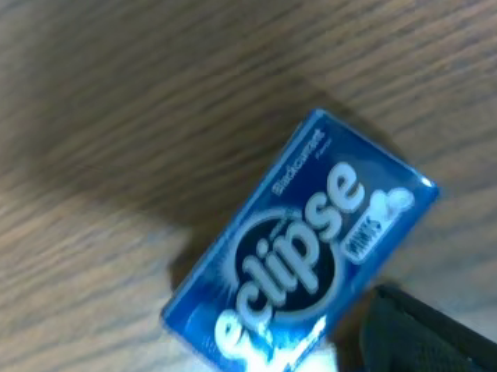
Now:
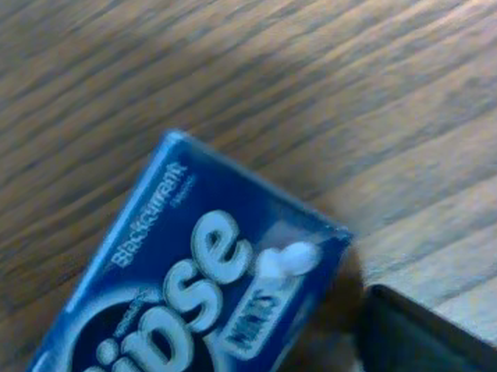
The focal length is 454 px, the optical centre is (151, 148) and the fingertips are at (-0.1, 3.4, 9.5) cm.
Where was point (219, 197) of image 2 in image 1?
[347, 154]
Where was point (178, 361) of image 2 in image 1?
[309, 257]
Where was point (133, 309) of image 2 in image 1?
[282, 221]
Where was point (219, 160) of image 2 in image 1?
[350, 130]
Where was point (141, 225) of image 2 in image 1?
[291, 167]
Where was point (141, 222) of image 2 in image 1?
[291, 166]
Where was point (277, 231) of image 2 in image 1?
[386, 181]
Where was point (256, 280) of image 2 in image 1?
[368, 211]
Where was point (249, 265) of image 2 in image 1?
[364, 201]
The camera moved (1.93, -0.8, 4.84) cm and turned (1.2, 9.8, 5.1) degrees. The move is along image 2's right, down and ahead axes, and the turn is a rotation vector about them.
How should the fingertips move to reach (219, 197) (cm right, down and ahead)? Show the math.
In image 1: (347, 154)
Lens distortion: small
With the camera's turn undone = (347, 154) rotated by (-1.2, -9.8, -5.1) degrees = (261, 150)
Parallax in y = 150 − 197 = -47 px
Pixels from centre = 150 − 148 = 2 px
Depth = (focal length × move down − pixels from centre × move ahead) ÷ parallax = (454 × (-0.8) − 2 × 4.84) ÷ (-47) = (-363.2 − 9.68) ÷ (-47) = -372.88 ÷ (-47) = 7.9 cm
Right of the camera = (x − centre x) × depth ÷ focal length = (219 − 151) × 7.9 ÷ 454 = 1.2 cm
Down from the camera = (y − centre y) × depth ÷ focal length = (197 − 148) × 7.9 ÷ 454 = 0.9 cm
Offset = (right, down, depth) − fingertips = (1.2, 0.9, 7.9) − (-0.1, 3.4, 9.5) = (1.3, -2.5, -1.6) cm
Is that point where the fingertips would close? no
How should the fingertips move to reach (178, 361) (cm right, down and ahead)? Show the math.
In image 1: (309, 257)
Lens distortion: small
With the camera's turn undone = (309, 257) rotated by (-1.2, -9.8, -5.1) degrees = (236, 251)
Parallax in y = 251 − 361 = -110 px
Pixels from centre = 251 − 148 = 103 px
Depth = (focal length × move down − pixels from centre × move ahead) ÷ parallax = (454 × (-0.8) − 103 × 4.84) ÷ (-110) = (-363.2 − 498.52) ÷ (-110) = -861.72 ÷ (-110) = 7.8 cm
Right of the camera = (x − centre x) × depth ÷ focal length = (178 − 151) × 7.8 ÷ 454 = 0.5 cm
Down from the camera = (y − centre y) × depth ÷ focal length = (361 − 148) × 7.8 ÷ 454 = 3.7 cm
Offset = (right, down, depth) − fingertips = (0.5, 3.7, 7.8) − (-0.1, 3.4, 9.5) = (0.6, 0.3, -1.7) cm
Is that point where the fingertips would close? yes
